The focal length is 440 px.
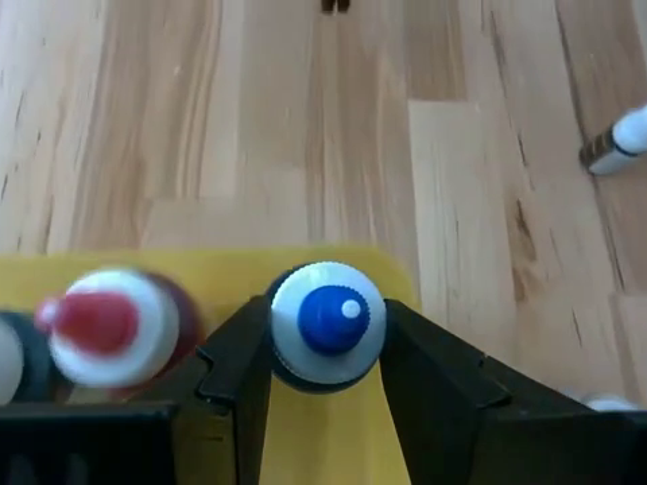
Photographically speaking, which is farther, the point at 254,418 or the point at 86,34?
the point at 86,34

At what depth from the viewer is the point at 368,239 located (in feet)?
0.689

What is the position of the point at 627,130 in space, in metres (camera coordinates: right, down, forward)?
(0.133, -0.049, 0.199)

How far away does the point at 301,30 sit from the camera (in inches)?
9.44

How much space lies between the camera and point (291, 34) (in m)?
0.239

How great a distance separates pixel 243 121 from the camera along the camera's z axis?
8.74 inches

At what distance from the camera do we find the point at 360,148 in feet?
0.730

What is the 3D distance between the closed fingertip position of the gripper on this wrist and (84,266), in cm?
8.8

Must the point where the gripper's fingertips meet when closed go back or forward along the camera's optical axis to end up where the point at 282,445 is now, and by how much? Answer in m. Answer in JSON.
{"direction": "forward", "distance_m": 0.072}

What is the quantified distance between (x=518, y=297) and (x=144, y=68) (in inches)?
8.69

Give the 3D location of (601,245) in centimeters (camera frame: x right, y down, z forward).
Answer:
(13.3, 0.2, 21.7)

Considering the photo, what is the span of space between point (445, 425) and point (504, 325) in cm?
14.5

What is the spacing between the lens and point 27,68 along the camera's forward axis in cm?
22.2

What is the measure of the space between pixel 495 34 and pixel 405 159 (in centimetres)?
9.5

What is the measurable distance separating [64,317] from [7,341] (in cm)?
4.3

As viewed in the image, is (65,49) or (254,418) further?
(65,49)

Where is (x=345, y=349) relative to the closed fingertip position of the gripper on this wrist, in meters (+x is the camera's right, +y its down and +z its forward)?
(0.001, 0.001, -0.021)

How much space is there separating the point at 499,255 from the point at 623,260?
6.0cm

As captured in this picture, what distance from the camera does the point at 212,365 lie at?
69 mm

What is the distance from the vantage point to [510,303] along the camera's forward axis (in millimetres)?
206

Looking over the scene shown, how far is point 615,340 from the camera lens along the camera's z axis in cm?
20.5

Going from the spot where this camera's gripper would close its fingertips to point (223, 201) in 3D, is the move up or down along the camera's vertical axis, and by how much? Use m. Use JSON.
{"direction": "up", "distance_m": 0.040}

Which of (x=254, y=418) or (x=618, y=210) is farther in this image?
(x=618, y=210)

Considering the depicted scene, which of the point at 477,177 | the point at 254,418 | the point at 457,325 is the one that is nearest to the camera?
the point at 254,418

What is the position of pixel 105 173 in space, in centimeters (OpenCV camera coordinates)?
(-10.8, -3.4, 20.9)

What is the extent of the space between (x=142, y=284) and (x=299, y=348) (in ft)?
0.136

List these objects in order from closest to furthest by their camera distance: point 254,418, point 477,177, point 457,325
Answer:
point 254,418
point 457,325
point 477,177
